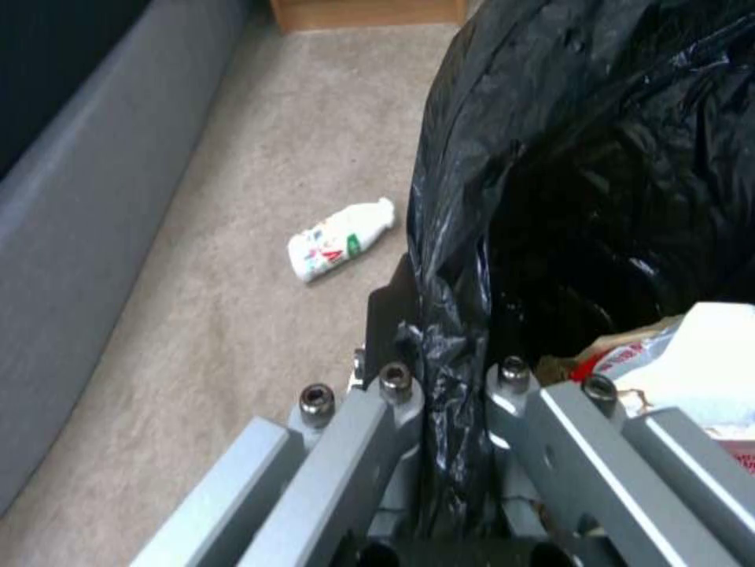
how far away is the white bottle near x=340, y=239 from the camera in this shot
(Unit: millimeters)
The white bottle near x=340, y=239 sits 506mm from the camera.
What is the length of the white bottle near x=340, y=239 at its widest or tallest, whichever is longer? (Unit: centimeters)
The real-world length of the white bottle near x=340, y=239 comes to approximately 15.2cm.
